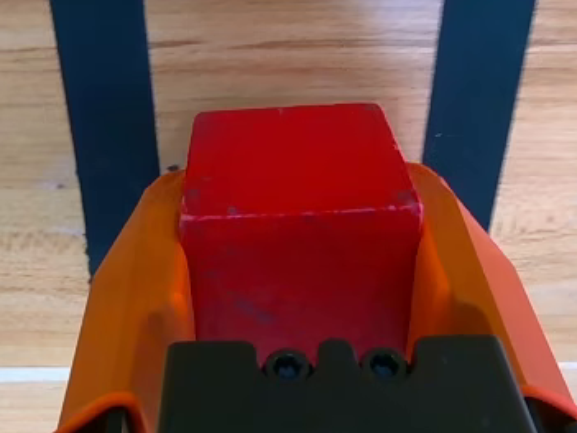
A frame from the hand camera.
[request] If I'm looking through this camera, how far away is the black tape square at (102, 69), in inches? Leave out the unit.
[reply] 5.4
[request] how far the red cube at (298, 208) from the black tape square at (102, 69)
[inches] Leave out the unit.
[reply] 2.3
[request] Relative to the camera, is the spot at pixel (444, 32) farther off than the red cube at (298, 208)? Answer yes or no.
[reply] Yes
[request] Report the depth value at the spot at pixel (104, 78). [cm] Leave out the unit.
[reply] 13.8
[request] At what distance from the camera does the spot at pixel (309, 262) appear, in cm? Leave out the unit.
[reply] 11.4
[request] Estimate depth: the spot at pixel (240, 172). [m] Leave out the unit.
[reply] 0.119
